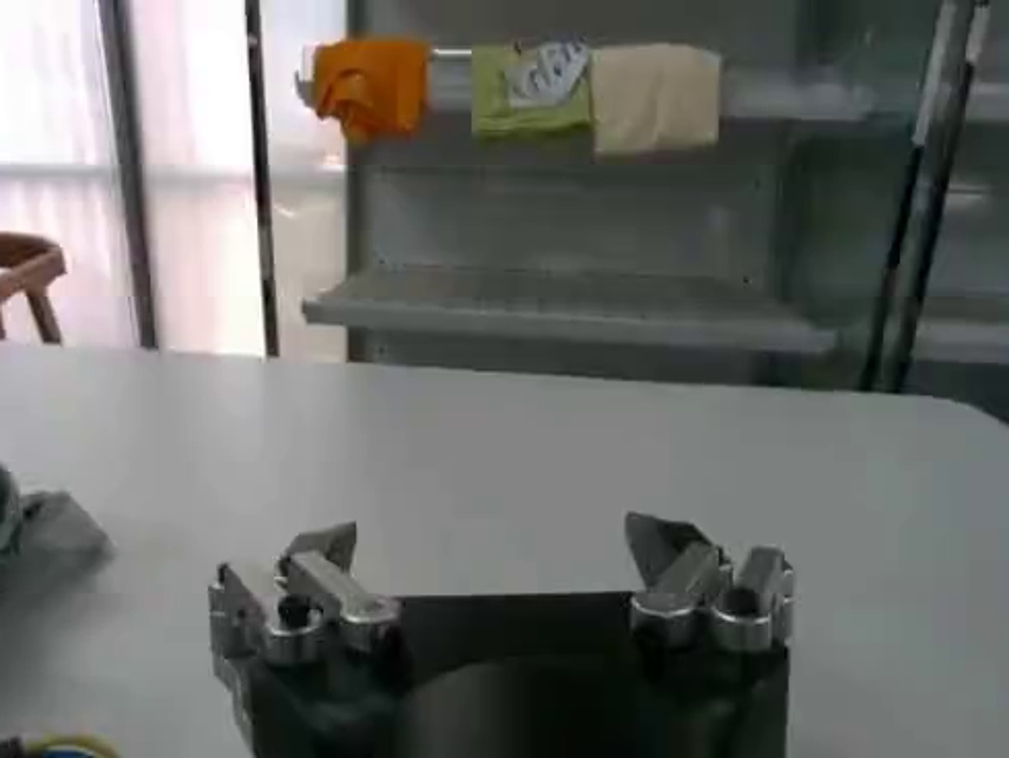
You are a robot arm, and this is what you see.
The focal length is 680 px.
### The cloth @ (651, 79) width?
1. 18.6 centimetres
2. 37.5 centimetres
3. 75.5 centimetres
1

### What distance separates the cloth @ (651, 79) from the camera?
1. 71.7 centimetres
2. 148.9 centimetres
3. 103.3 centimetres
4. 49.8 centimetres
3

